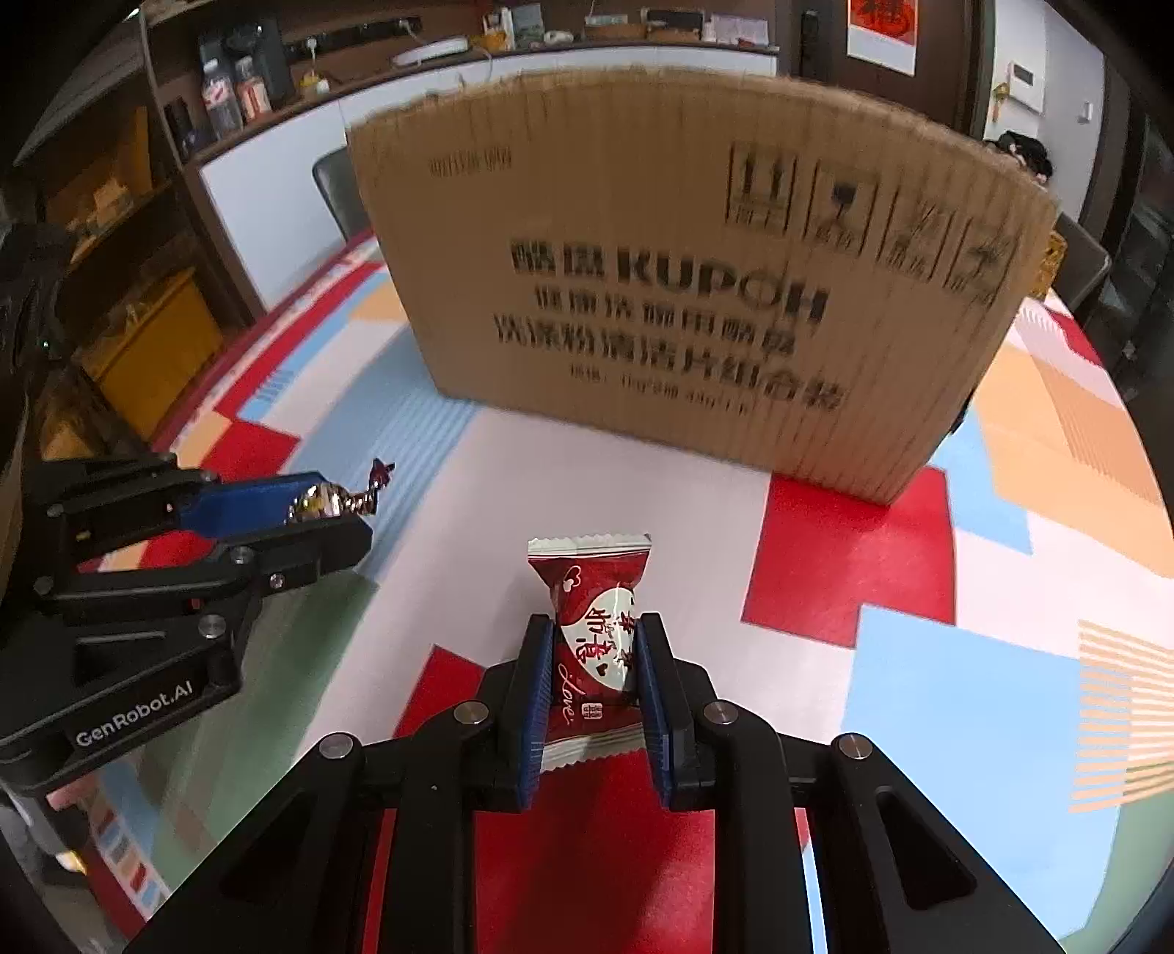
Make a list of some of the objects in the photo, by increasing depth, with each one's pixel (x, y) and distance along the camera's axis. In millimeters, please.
- cardboard box: [812, 282]; 106 mm
- dark chair: [333, 174]; 539 mm

